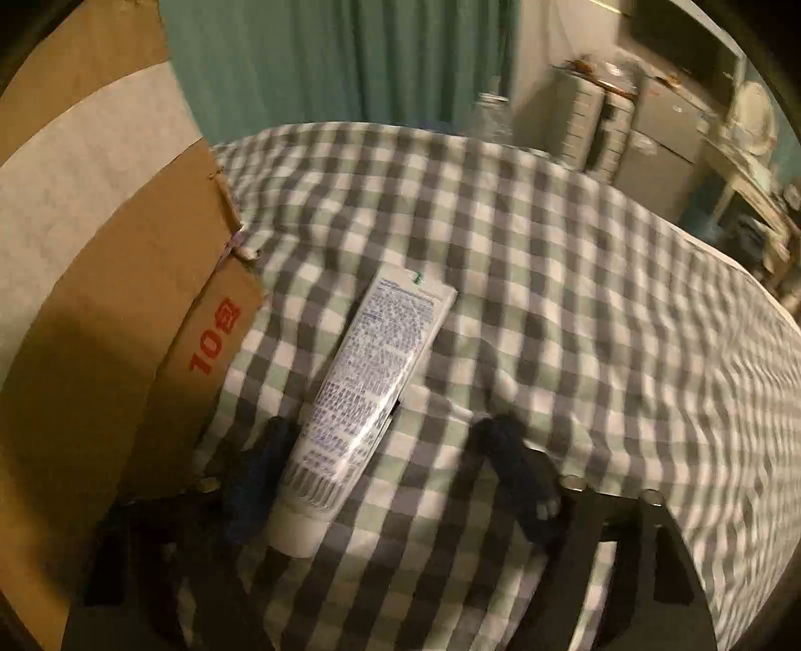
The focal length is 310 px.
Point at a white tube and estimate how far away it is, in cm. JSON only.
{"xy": [401, 313], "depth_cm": 11.3}
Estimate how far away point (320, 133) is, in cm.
16.4
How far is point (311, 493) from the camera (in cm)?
8.9
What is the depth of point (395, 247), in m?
0.135
